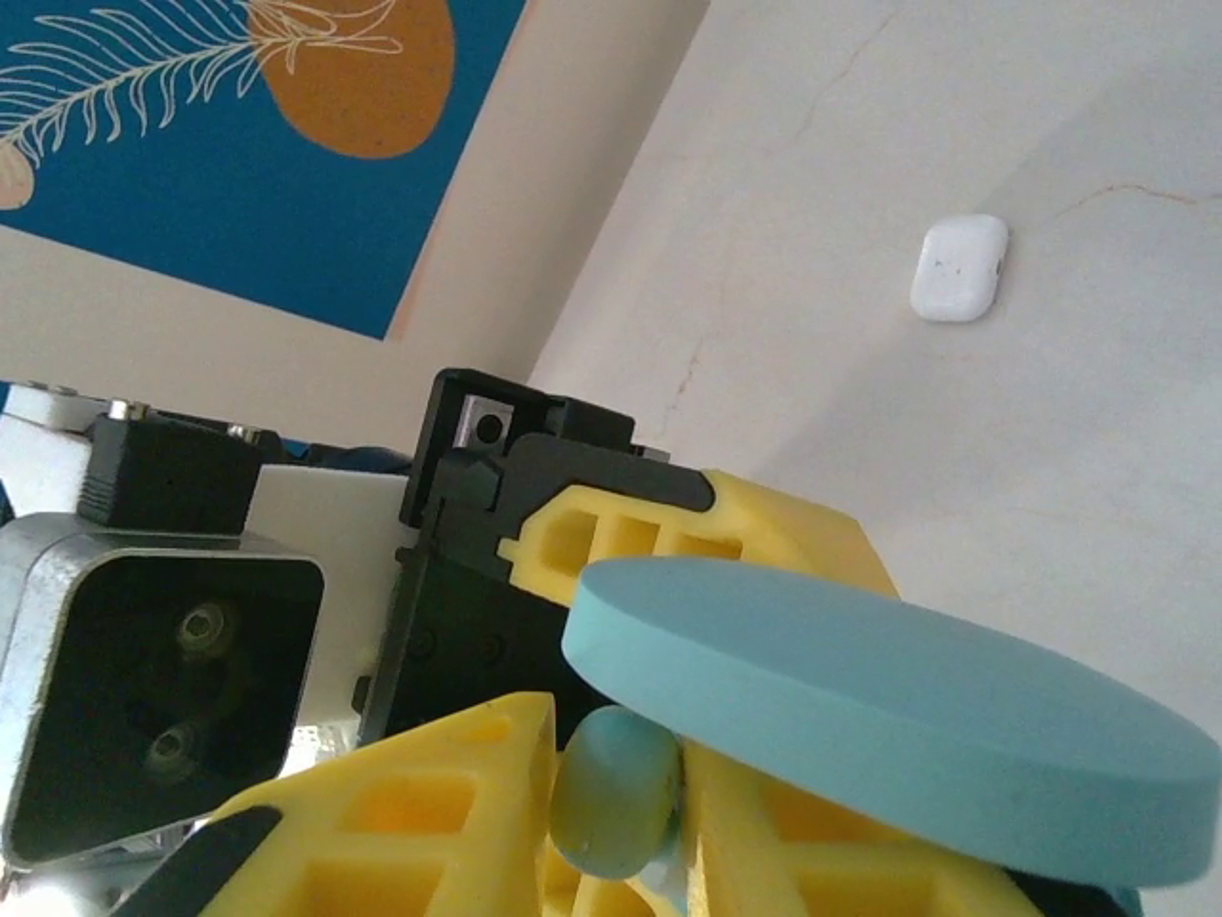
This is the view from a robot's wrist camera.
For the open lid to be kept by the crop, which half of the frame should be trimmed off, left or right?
Left

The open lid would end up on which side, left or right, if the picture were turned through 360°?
Right

